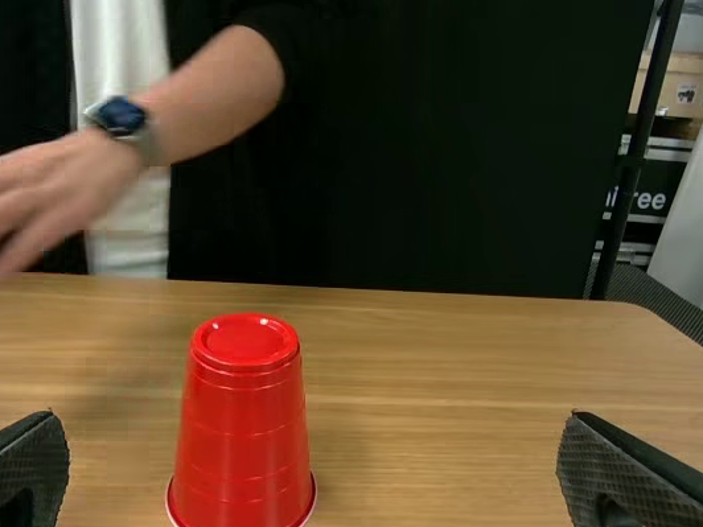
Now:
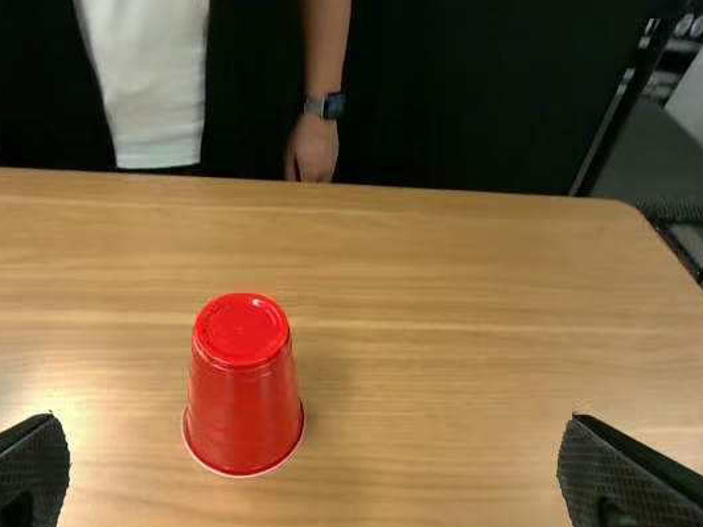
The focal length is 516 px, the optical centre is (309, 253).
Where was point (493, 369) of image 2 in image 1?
[530, 442]
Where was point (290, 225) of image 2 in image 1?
[292, 318]
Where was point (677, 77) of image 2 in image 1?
[650, 246]
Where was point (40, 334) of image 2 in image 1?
[11, 406]
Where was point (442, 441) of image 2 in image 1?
[484, 515]
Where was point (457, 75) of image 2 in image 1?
[448, 207]
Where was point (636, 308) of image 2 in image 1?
[674, 388]
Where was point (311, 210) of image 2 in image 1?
[314, 307]
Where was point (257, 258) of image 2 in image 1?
hidden
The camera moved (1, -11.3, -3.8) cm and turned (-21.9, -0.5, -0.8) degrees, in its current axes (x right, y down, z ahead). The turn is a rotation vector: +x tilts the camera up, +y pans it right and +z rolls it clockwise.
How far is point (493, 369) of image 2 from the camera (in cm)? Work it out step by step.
Same point in image 1: (530, 442)
Lens distortion: small
Without the rotation = (530, 442) rotated by (21.9, 0.5, 0.8) degrees = (520, 240)
Parallax in y = 240 - 369 = -129 px
Pixels from centre = 240 - 253 = -13 px
Depth = (focal length · move down - pixels from centre · move ahead) / parallax = (516 · (-11.3) - (-13) · (-3.8)) / (-129) = (-5830.8 - 49.4) / (-129) = -5880.2 / (-129) = 45.6 cm
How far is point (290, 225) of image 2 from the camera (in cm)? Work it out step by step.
Same point in image 1: (292, 318)
Lens distortion: small
Without the rotation = (292, 318) rotated by (21.9, 0.5, 0.8) degrees = (297, 117)
Parallax in y = 117 - 225 = -108 px
Pixels from centre = 117 - 253 = -136 px
Depth = (focal length · move down - pixels from centre · move ahead) / parallax = (516 · (-11.3) - (-136) · (-3.8)) / (-108) = (-5830.8 - 516.8) / (-108) = -6347.6 / (-108) = 58.8 cm
